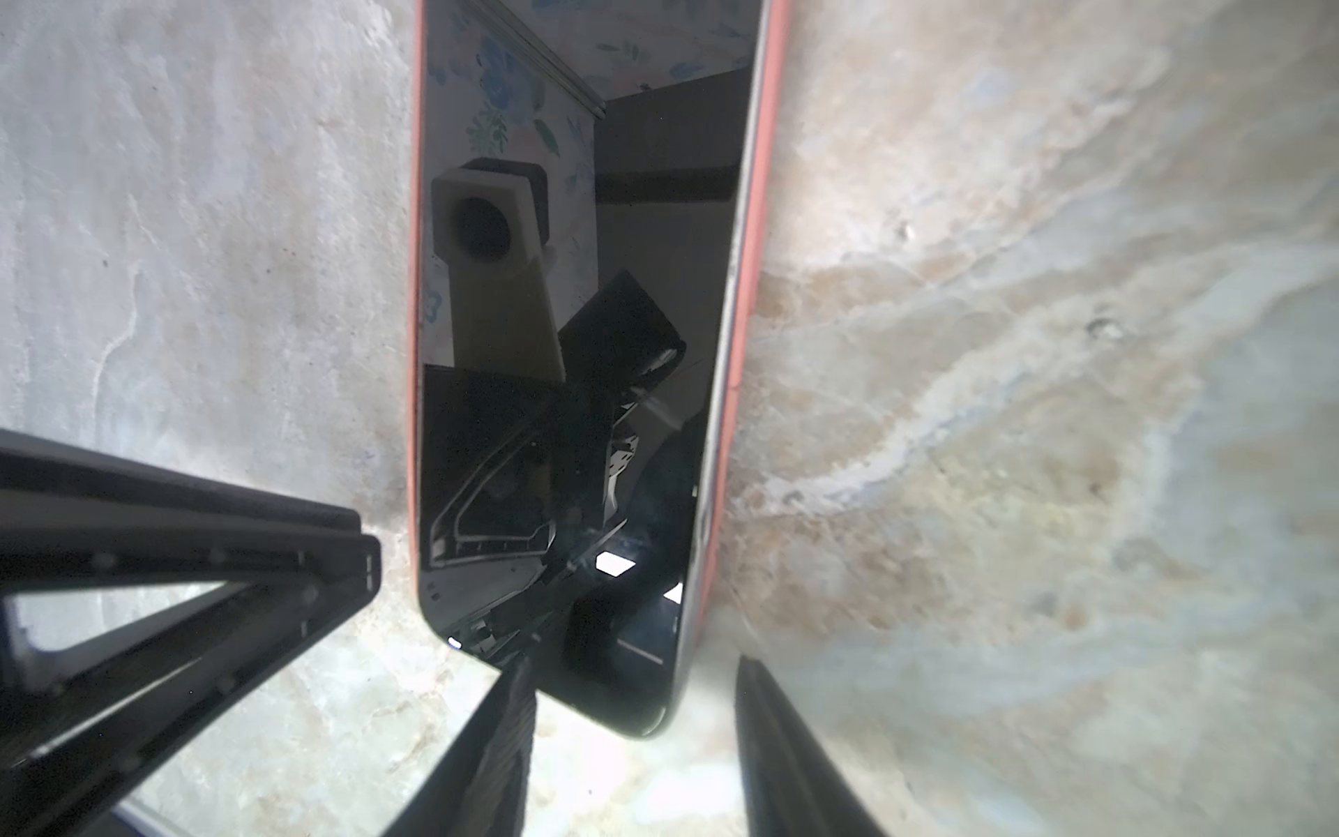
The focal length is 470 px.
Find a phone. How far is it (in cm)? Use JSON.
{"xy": [574, 416], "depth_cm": 10.3}
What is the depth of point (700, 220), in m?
0.091
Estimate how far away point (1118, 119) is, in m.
0.070
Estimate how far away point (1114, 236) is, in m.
0.072
